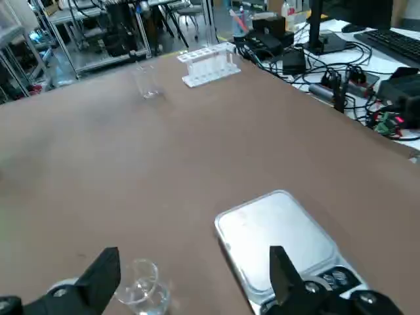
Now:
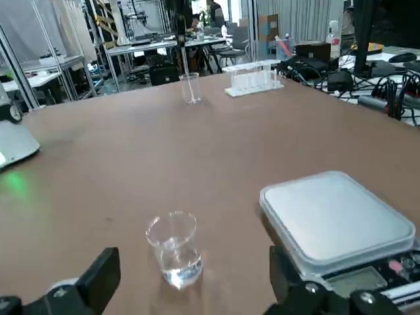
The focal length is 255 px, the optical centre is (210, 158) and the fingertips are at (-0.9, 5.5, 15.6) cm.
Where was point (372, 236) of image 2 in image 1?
[304, 261]
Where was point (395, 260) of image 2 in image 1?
[321, 278]
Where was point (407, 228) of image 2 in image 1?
[331, 249]
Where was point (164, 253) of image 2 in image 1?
[134, 295]
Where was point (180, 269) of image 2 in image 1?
[148, 311]
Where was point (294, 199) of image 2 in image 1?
[245, 225]
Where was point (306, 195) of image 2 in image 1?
[255, 219]
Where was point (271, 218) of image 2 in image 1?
[225, 246]
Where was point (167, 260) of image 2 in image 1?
[138, 302]
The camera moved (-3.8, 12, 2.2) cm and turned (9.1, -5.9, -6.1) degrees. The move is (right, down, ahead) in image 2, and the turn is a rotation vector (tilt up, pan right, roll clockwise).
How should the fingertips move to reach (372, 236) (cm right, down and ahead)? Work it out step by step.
In image 1: (304, 261)
Lens distortion: small
With the camera's turn undone = (304, 261) rotated by (-9.1, 5.9, 6.1) degrees = (330, 331)
Parallax in y = 331 - 236 = 95 px
Pixels from centre = 331 - 158 = 173 px
Depth = (focal length · move down - pixels from centre · move ahead) / parallax = (255 · 12 - 173 · 2.2) / 95 = (3060 - 380.6) / 95 = 2679.4 / 95 = 28.2 cm
Right of the camera ≈ 18.1 cm
Down from the camera ≈ 8.7 cm
Offset = (right, down, depth) - fingertips = (18.1, 8.7, 28.2) - (-0.9, 5.5, 15.6) = (19.0, 3.2, 12.6) cm
Between the fingers? no
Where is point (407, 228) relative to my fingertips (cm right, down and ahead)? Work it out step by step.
In image 1: (331, 249)
Lens distortion: small
With the camera's turn undone = (331, 249) rotated by (-9.1, 5.9, 6.1) degrees = (362, 321)
Parallax in y = 321 - 228 = 93 px
Pixels from centre = 321 - 158 = 163 px
Depth = (focal length · move down - pixels from centre · move ahead) / parallax = (255 · 12 - 163 · 2.2) / 93 = (3060 - 358.6) / 93 = 2701.4 / 93 = 29.0 cm
Right of the camera ≈ 22.6 cm
Down from the camera ≈ 8.1 cm
Offset = (right, down, depth) - fingertips = (22.6, 8.1, 29.0) - (-0.9, 5.5, 15.6) = (23.5, 2.6, 13.4) cm
Between the fingers? no
